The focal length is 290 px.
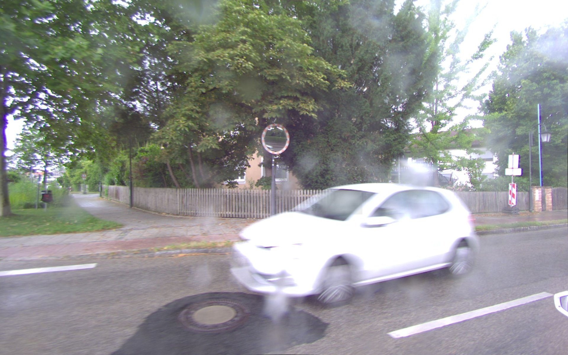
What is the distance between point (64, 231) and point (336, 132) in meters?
8.71

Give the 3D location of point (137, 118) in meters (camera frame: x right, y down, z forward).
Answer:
(-5.32, -2.10, 10.44)

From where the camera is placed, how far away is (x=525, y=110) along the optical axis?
20278 mm

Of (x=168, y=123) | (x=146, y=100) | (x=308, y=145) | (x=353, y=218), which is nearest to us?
(x=353, y=218)

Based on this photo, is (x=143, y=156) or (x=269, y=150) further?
(x=143, y=156)

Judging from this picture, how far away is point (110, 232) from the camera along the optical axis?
24.2 feet

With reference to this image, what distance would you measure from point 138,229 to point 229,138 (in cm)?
548

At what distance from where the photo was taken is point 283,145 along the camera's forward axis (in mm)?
9833

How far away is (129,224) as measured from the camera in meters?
8.66

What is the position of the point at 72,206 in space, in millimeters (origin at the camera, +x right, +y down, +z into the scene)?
(-10753, 1292, 14674)

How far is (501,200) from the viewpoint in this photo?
15055 millimetres

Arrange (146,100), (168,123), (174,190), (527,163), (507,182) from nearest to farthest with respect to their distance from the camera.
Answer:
(168,123) < (146,100) < (174,190) < (507,182) < (527,163)

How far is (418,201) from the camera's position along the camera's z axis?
4.56 metres

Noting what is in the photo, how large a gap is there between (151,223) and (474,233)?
26.9 ft

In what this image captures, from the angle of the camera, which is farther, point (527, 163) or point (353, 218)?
point (527, 163)

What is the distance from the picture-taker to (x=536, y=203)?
55.7ft

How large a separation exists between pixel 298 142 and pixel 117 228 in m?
6.05

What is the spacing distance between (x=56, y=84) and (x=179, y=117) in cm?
279

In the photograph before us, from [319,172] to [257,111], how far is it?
3.00 m

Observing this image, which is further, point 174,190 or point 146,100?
point 174,190

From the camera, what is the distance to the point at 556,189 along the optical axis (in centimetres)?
1877

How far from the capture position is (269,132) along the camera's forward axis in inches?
381

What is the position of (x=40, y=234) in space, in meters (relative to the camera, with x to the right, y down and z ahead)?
(-5.97, 1.27, 7.07)
